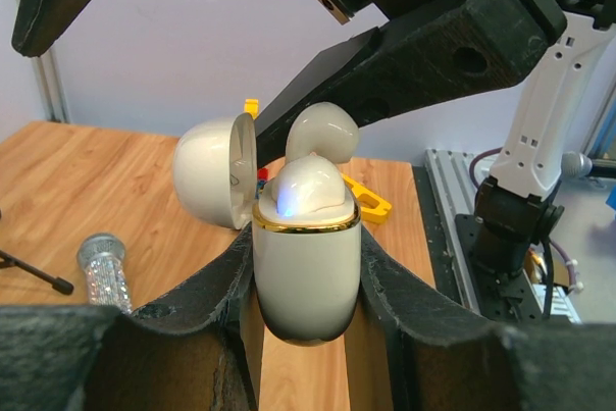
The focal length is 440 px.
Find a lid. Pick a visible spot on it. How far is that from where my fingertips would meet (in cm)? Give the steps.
Where the fingertips would meet: pixel (307, 224), depth ≈ 14.9 cm
Lid: pixel (215, 150), depth ≈ 8.3 cm
Forward = object depth − fingertip depth = 8.3 − 14.9 = -6.6 cm
Right of the fingertips ≈ -1.7 cm
Down from the fingertips ≈ -2.2 cm
Total distance = √(forward² + right² + down²) = √((-6.6)² + (-1.7)² + (-2.2)²) = 7.2 cm
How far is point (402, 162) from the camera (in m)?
0.872
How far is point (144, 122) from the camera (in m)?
0.871
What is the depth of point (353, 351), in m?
0.104
